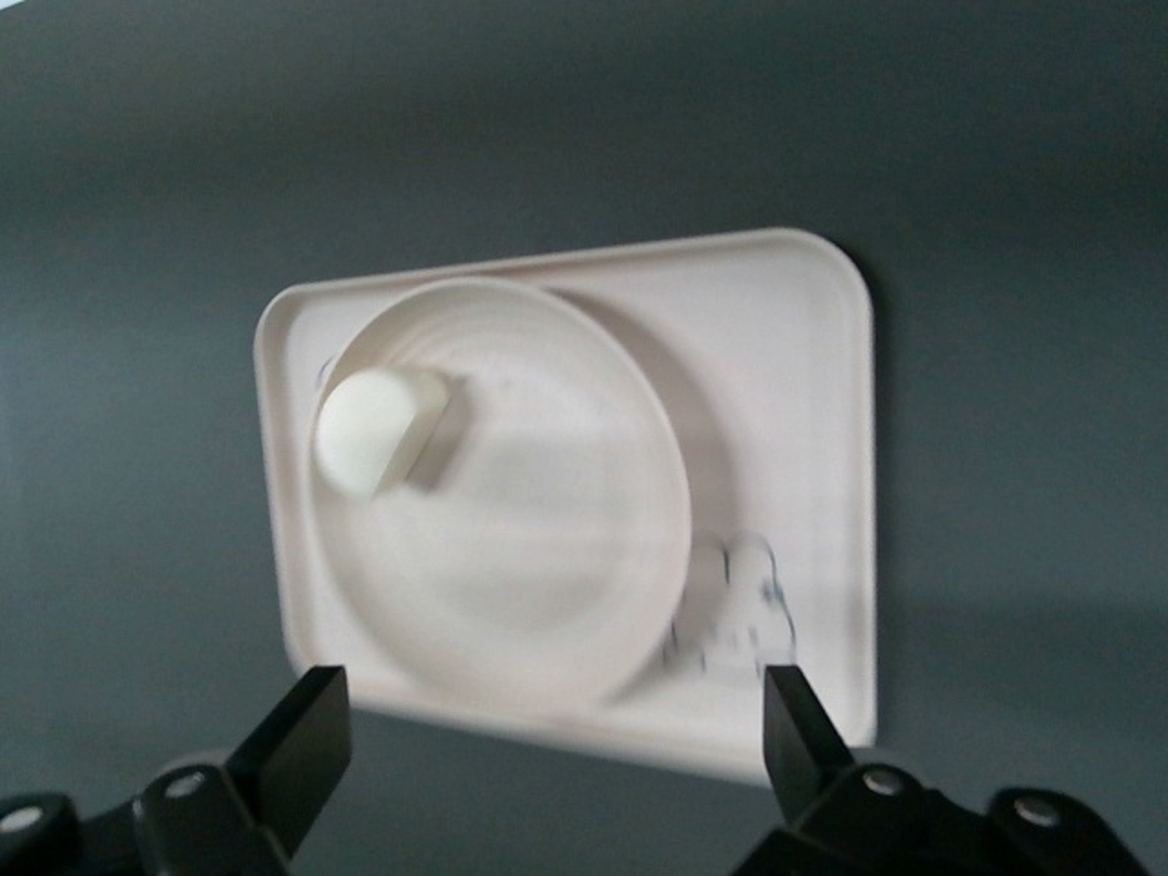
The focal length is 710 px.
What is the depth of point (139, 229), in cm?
40.5
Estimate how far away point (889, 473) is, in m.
0.271
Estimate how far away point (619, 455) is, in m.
0.309
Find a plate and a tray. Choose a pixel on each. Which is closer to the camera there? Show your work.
Plate: pixel (517, 573), depth ≈ 33.8 cm
Tray: pixel (743, 327), depth ≈ 28.1 cm
Compare the depths: 28.1 < 33.8
Closer: tray
